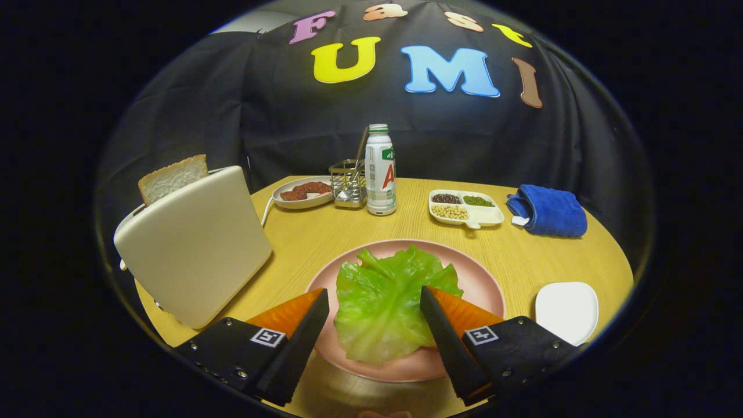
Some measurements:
Before the grasp: does the white bottle fit within a 3 centimeters grip aperture? (yes/no) Answer: No
